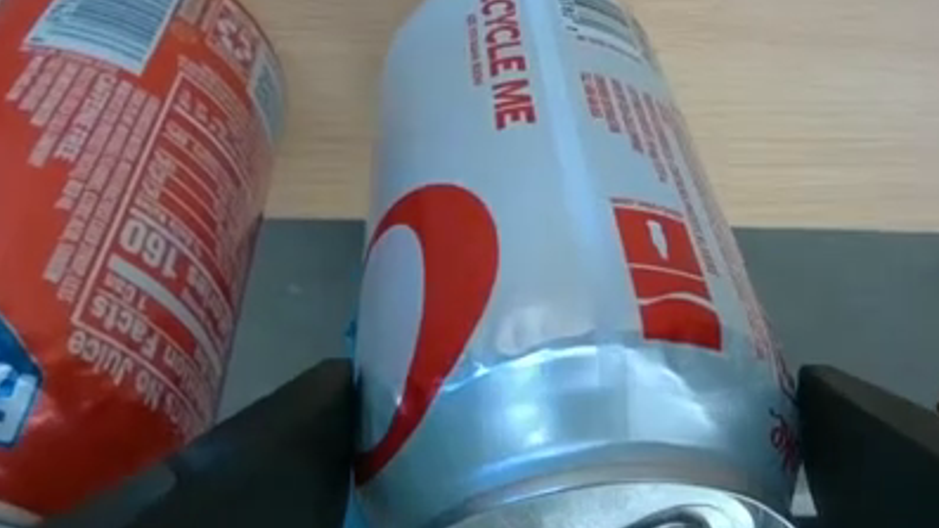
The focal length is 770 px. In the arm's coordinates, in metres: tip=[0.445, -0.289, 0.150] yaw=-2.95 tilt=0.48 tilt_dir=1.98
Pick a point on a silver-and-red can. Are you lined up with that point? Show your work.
Silver-and-red can: at (578, 467)
Where the gripper would land: (579, 393)
Error right in the image ~ -0.004 m
Error up in the image ~ 0.014 m, after correcting for the viewing angle (in raw pixels, the point is below the landing spot)
Image right, in the arm's axes = (cos(yaw), sin(yaw)) = (cos(-2.95), sin(-2.95)) = (-0.982, -0.190)
Image up, in the arm's axes = (-sin(yaw), cos(yaw)) = (0.190, -0.982)
Move = error right * image right + error up * image up = -0.004 * (-0.982, -0.190) + 0.014 * (0.190, -0.982) = (0.007, -0.013) m
New position = tip + move = (0.445, -0.289) + (0.007, -0.013) = (0.452, -0.302) m
Length of the move = sqrt(0.007**2 + (-0.013)**2) = 0.015 m
Lined up (within 0.02 m)? 0.015 < 0.02, so yes
